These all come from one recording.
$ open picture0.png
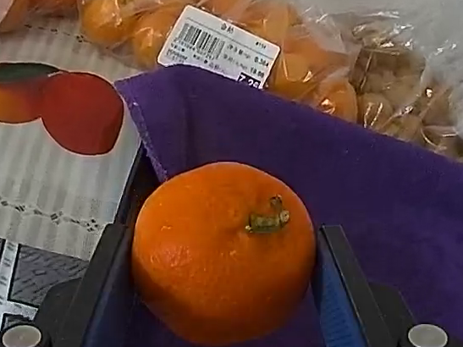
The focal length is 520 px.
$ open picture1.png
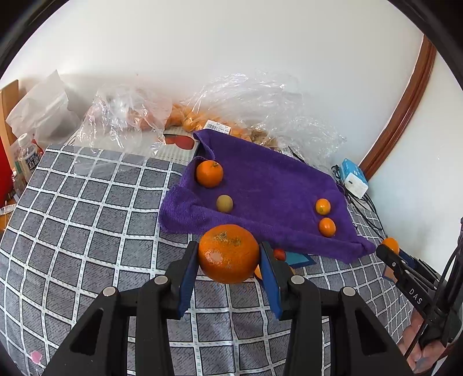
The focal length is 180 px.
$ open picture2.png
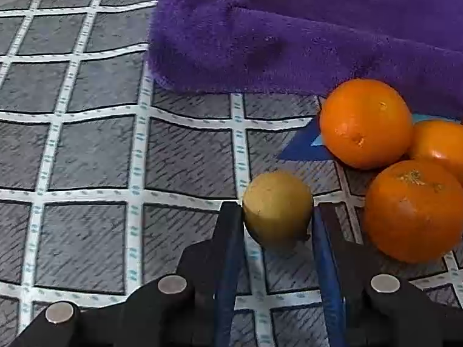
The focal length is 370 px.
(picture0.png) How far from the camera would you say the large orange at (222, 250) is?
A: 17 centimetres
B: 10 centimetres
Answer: B
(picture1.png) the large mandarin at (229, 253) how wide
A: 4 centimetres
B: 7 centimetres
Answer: A
